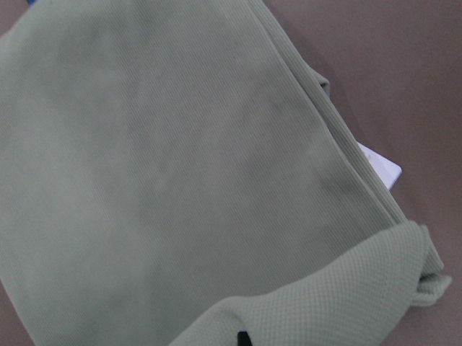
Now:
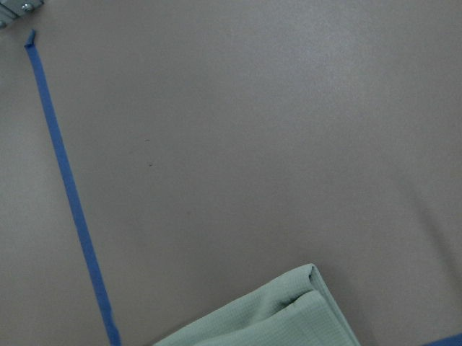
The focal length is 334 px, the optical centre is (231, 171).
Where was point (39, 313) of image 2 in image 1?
out of view
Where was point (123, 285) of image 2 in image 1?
out of view
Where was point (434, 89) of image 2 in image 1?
out of view
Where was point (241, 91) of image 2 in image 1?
out of view
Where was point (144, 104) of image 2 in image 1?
out of view
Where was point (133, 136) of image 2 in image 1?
out of view
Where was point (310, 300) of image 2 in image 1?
out of view
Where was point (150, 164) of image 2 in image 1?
out of view
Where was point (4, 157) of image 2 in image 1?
out of view
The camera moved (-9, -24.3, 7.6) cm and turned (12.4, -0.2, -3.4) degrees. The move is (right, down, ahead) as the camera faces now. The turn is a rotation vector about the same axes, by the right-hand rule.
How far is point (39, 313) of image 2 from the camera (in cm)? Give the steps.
Match in image 1: out of view, so can't triangulate
Depth ≈ 26.6 cm
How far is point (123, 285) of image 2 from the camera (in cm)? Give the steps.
Match in image 1: out of view, so can't triangulate
Depth ≈ 25.3 cm
